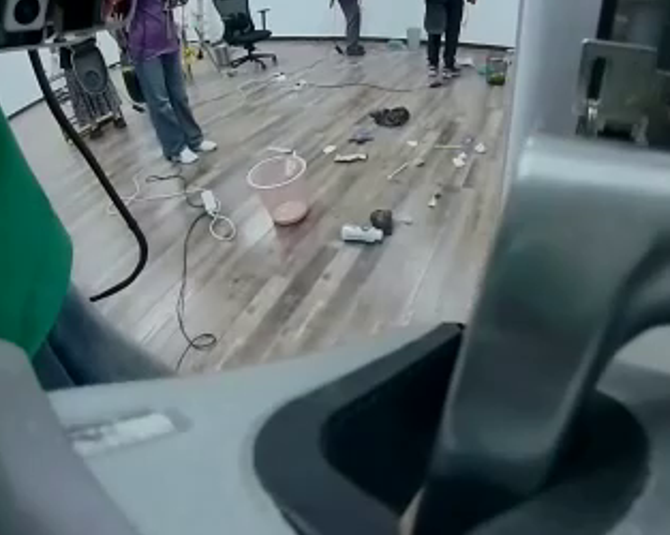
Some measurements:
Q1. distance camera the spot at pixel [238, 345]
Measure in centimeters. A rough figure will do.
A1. Its depth is about 126 cm.

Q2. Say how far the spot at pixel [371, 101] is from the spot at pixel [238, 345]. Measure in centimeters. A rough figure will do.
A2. They're about 204 cm apart.

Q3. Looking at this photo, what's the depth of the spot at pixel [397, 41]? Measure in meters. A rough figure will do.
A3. It's roughly 3.55 m from the lens.

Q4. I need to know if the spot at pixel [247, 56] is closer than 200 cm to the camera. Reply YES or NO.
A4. NO.

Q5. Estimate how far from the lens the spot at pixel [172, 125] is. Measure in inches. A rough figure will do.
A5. The depth is 84 in.

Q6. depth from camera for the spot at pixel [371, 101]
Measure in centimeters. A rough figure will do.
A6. About 241 cm.

